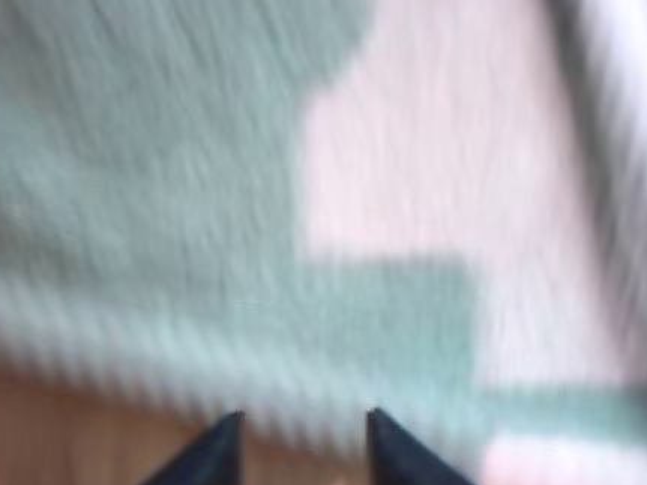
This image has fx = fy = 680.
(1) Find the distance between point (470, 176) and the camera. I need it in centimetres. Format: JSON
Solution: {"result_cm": 14.7}
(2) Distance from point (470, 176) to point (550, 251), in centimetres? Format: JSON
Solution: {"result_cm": 2.4}
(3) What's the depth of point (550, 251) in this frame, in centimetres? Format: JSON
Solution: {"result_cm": 14.9}
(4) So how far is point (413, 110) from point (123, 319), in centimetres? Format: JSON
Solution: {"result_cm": 7.6}
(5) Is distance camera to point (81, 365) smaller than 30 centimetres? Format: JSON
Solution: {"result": true}
